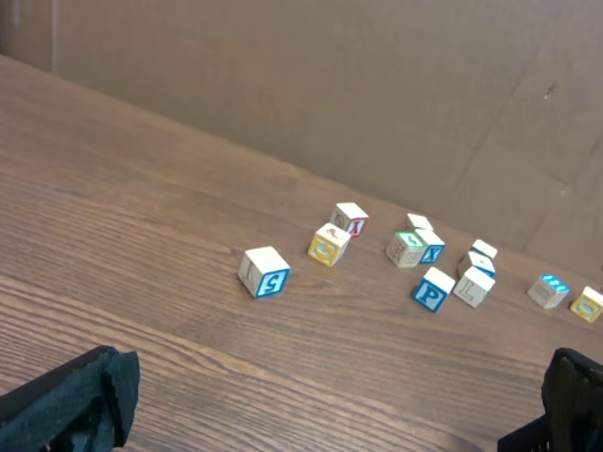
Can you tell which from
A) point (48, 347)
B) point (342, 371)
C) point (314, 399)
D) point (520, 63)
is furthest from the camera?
point (520, 63)

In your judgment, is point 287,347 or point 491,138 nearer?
point 287,347

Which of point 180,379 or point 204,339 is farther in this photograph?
point 204,339

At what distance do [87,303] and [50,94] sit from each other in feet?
1.271

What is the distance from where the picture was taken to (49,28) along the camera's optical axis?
617 mm

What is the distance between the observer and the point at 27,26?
0.623 metres

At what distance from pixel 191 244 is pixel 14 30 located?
50.7 cm

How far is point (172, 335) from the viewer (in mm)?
298

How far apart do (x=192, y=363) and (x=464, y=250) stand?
1.388 ft

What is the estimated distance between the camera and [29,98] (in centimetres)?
52.9

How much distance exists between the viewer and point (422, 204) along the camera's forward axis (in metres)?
0.630

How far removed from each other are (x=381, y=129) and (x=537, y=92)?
211 mm

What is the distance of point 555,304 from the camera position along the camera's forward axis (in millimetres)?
504

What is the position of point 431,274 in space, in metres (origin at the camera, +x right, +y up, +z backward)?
(0.137, -0.051, -0.421)

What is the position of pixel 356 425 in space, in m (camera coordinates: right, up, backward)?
(0.039, -0.139, -0.282)

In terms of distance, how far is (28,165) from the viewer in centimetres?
41.3

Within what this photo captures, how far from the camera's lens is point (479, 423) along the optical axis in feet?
1.038

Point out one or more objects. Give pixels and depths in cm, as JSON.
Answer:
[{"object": "cardboard wall", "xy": [298, 75], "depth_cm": 57.7}]
